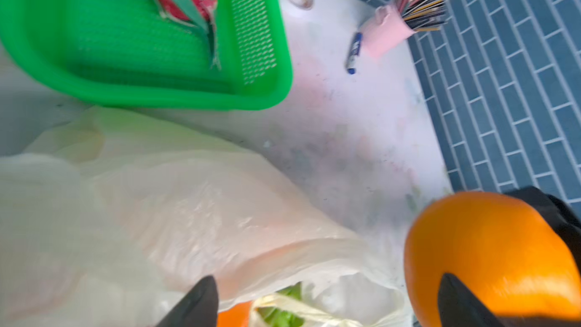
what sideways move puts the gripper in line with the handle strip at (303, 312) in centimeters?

Left: 2.0 centimeters

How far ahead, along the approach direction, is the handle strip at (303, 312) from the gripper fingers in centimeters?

12.3 centimeters

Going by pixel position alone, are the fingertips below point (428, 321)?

No

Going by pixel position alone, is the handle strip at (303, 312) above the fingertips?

No

